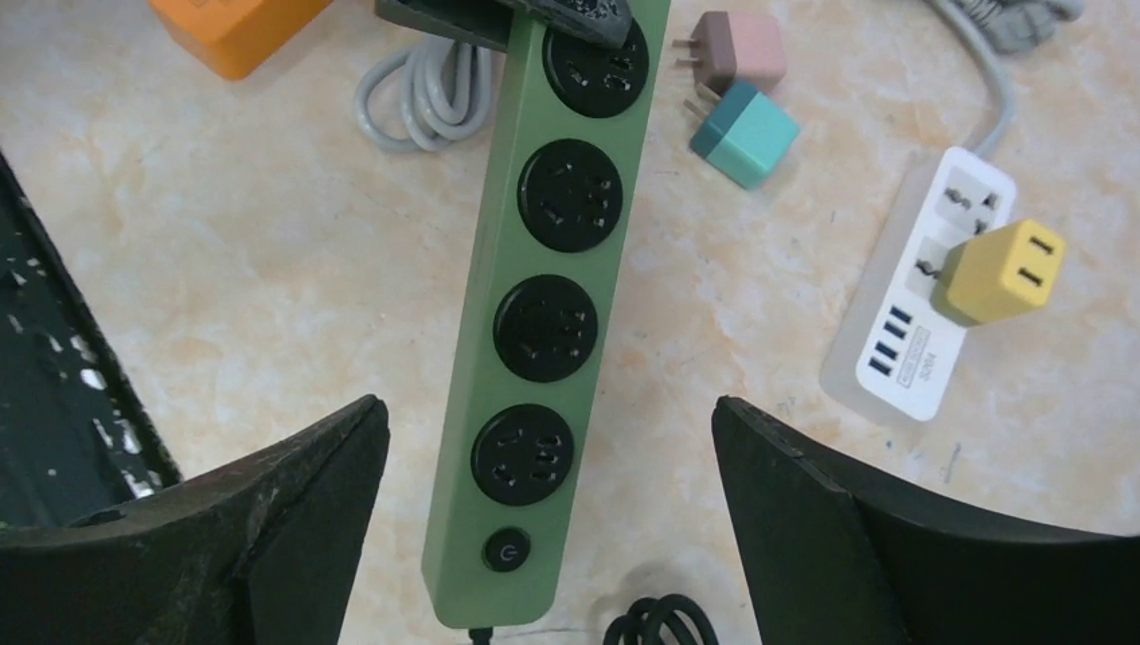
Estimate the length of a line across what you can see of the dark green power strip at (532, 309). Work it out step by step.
True size ~ 4.8 cm
Opposite edges: (467, 297), (607, 323)
Size in pixels = sqrt((607 - 467)**2 + (323 - 297)**2) = 142 px
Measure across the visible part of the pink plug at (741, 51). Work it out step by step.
True size ~ 5.3 cm
Opposite edges: (690, 53), (784, 51)
Size in pixels = sqrt((784 - 690)**2 + (53 - 51)**2) = 94 px
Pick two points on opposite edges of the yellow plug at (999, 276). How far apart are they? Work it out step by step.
True size ~ 4.2 cm
Opposite edges: (985, 234), (1013, 316)
Size in pixels = sqrt((1013 - 985)**2 + (316 - 234)**2) = 87 px
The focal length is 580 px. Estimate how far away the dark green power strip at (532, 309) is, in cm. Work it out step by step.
Distance from the camera = focal length * true size / size in pixels = 580 * 4.8 / 142 = 19.6 cm
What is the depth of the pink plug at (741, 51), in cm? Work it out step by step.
Distance from the camera = focal length * true size / size in pixels = 580 * 5.3 / 94 = 32.7 cm
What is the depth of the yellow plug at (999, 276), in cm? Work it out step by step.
Distance from the camera = focal length * true size / size in pixels = 580 * 4.2 / 87 = 28.0 cm
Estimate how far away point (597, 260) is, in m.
0.194
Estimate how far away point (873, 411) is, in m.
0.305
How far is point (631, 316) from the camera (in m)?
0.309
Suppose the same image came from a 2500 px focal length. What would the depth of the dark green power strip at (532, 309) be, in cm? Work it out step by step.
Distance from the camera = focal length * true size / size in pixels = 2500 * 4.8 / 142 = 84.5 cm
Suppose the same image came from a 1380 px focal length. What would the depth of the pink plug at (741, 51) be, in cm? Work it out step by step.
Distance from the camera = focal length * true size / size in pixels = 1380 * 5.3 / 94 = 77.8 cm
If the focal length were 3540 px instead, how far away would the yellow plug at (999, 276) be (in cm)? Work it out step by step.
Distance from the camera = focal length * true size / size in pixels = 3540 * 4.2 / 87 = 170.9 cm
